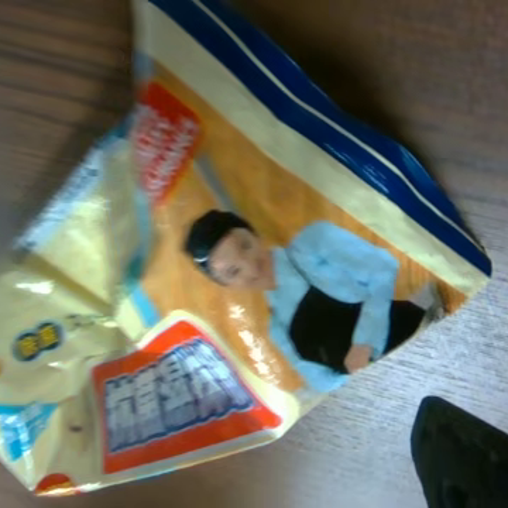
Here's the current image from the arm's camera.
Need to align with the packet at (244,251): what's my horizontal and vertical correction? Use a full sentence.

For a straight-on approach to the packet, shift the end effector 0.5 in to the right and 1.0 in up.

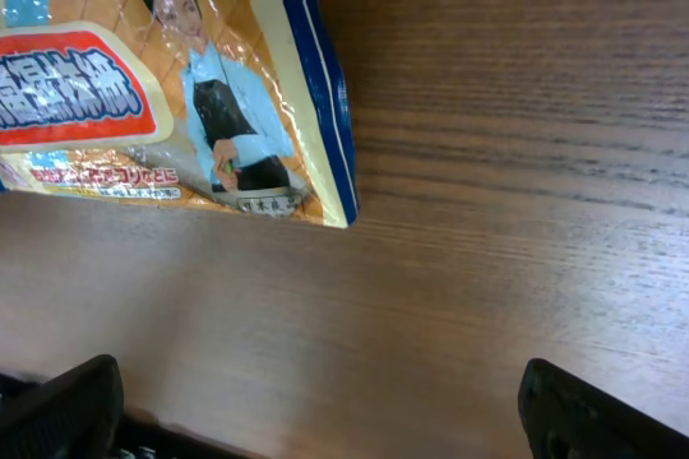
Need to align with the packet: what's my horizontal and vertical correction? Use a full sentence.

For a straight-on approach to the packet, shift the end effector 2.4 in to the left and 2.0 in up.

